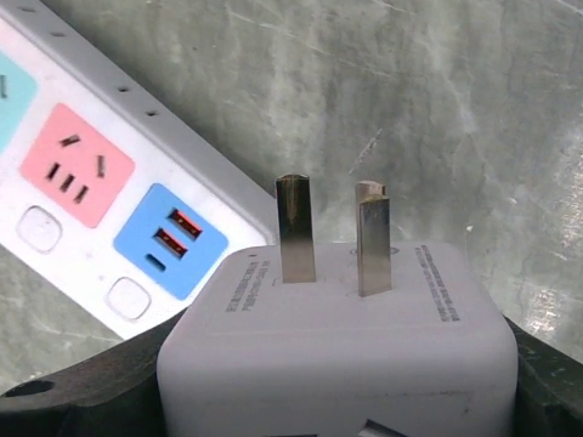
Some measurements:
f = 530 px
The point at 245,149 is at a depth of 0.216 m.
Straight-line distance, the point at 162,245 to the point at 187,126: 0.047 m.
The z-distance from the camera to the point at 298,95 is 0.203 m.
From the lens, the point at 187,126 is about 0.213 m away.
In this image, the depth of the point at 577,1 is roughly 0.167 m.
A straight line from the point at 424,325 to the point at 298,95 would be 0.136 m long.
